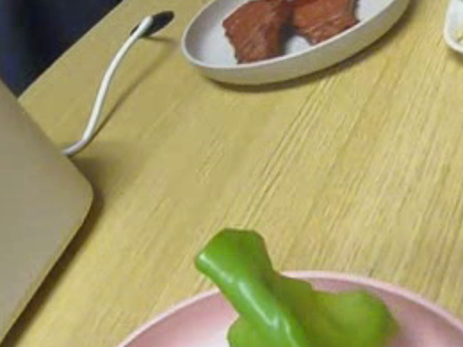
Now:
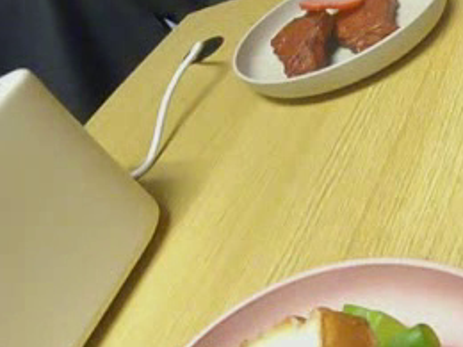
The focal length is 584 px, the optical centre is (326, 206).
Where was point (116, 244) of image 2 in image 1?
[45, 228]
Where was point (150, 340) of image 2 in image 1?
[75, 333]
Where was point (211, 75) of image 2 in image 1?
[157, 52]
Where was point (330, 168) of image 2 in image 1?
[274, 163]
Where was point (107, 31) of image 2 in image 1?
out of view
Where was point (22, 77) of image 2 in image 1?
out of view
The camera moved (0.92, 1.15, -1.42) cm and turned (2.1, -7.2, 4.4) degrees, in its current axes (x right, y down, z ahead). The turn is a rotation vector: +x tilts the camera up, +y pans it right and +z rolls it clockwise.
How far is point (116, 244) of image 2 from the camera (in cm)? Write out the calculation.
Same point in image 1: (45, 228)
Lens distortion: too large to triangulate
Estimated depth ≈ 37.2 cm
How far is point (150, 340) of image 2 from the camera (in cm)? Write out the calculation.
Same point in image 1: (75, 333)
Lens distortion: too large to triangulate
Estimated depth ≈ 33.5 cm
